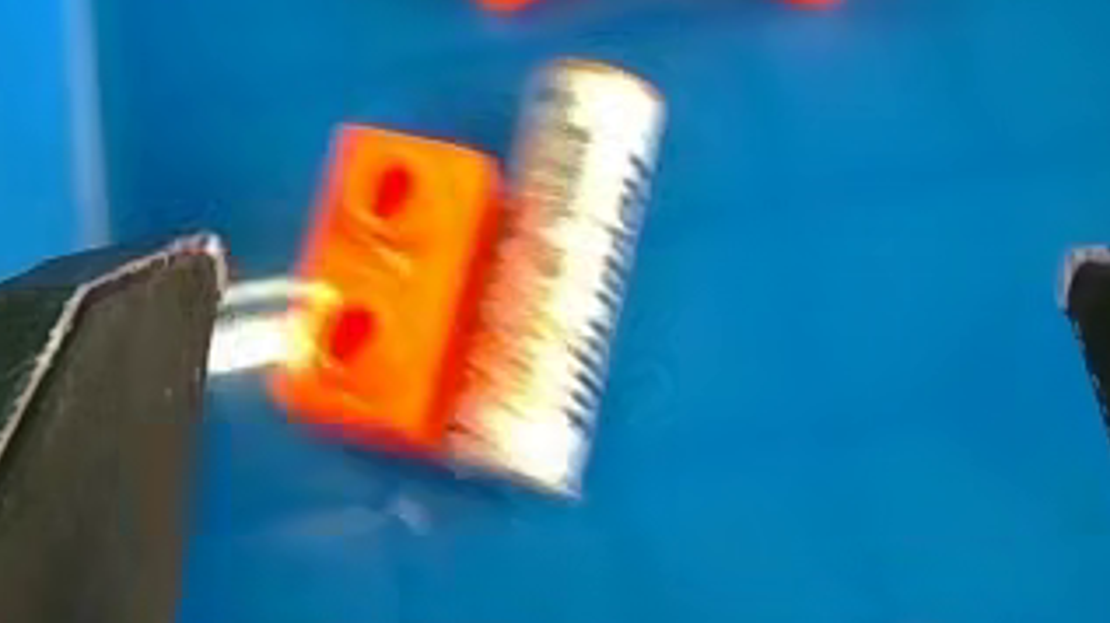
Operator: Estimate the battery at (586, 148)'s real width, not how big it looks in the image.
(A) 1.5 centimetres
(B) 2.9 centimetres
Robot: (A) 1.5 centimetres
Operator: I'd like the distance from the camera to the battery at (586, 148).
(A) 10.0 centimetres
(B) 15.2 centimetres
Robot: (B) 15.2 centimetres
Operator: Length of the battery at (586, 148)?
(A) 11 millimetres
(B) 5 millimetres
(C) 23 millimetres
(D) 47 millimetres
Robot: (D) 47 millimetres
